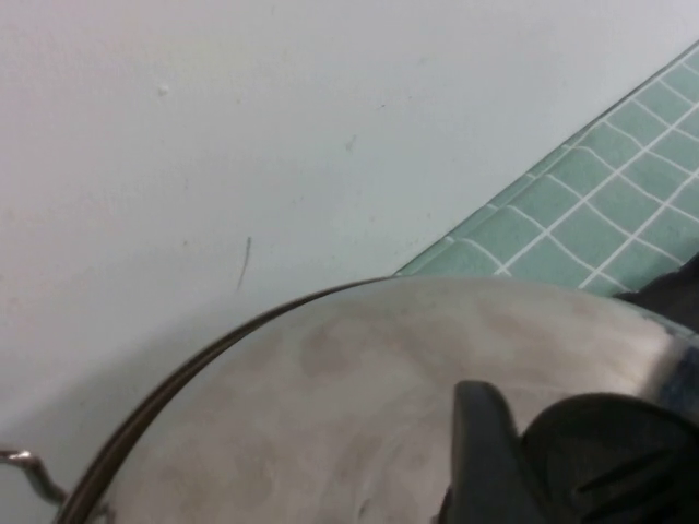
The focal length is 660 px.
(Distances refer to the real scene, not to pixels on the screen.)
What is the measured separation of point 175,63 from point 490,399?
0.172 meters

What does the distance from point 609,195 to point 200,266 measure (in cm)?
35.0

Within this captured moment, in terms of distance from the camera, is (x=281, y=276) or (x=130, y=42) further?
(x=281, y=276)

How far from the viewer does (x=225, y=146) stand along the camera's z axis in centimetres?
26.4

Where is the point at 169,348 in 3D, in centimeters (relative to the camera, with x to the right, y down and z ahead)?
(-8.2, 3.7, 31.1)

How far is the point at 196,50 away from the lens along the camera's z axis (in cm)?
23.0

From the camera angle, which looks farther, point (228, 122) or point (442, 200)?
point (442, 200)

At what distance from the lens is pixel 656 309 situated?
0.418m

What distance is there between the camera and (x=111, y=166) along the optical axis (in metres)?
0.230

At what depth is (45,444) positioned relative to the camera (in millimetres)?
281

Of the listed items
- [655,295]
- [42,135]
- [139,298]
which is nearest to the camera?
[42,135]

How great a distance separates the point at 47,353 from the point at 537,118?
1.192 ft

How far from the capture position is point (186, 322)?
12.16 inches

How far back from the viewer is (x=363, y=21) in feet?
0.928

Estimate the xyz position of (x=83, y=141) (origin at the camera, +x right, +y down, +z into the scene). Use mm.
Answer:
(-85, -42, 216)

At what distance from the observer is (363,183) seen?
13.86 inches

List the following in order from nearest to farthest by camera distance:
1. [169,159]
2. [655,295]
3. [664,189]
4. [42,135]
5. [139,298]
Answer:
[42,135], [169,159], [139,298], [655,295], [664,189]

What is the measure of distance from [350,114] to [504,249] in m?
0.197

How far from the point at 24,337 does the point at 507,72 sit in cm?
30.4

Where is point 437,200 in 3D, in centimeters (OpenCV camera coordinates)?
(6.0, -4.6, 42.7)

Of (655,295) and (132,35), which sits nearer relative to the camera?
(132,35)

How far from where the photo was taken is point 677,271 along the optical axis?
0.441 metres

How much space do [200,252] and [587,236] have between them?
0.995ft
